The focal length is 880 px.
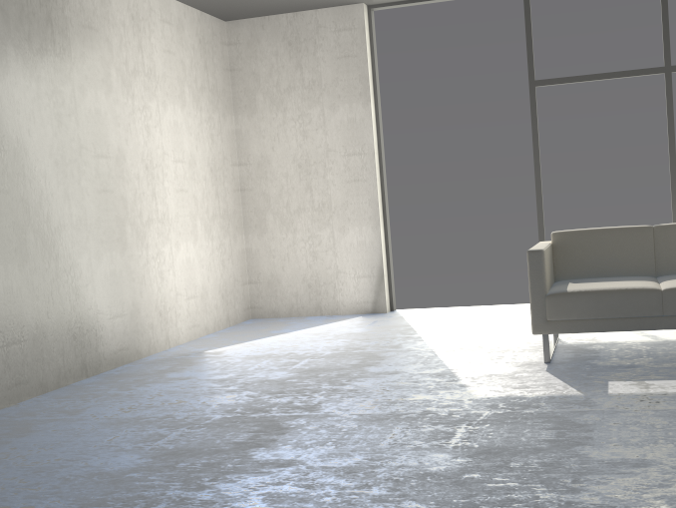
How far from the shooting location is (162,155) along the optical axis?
6293 mm

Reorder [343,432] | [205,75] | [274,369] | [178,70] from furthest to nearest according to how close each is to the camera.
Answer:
[205,75]
[178,70]
[274,369]
[343,432]

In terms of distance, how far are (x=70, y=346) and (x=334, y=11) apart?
3.54 metres

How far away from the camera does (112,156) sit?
5684mm

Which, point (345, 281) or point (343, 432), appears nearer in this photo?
point (343, 432)

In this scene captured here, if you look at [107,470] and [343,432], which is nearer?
[107,470]

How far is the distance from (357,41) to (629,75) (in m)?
2.15

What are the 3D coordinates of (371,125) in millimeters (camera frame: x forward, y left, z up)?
(7147, -272, 1037)

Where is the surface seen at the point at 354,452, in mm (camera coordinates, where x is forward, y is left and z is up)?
(3178, -60, -715)

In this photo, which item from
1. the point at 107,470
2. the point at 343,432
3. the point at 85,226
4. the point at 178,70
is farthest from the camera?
the point at 178,70

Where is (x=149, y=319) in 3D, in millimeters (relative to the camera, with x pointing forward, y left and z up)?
(5983, 1257, -440)

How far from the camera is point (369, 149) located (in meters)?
7.17

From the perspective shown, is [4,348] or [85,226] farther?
[85,226]

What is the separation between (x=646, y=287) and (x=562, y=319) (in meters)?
0.45

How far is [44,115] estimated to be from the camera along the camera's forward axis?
5.05 metres

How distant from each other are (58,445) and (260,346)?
2355 mm

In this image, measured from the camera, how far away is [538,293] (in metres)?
4.50

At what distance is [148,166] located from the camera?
20.0ft

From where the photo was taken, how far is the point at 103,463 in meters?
3.34

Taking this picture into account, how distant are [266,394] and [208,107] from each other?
3345 mm

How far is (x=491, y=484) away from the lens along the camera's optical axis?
2683mm

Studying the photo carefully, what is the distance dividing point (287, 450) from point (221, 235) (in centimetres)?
402

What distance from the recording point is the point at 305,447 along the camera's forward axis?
10.8 ft
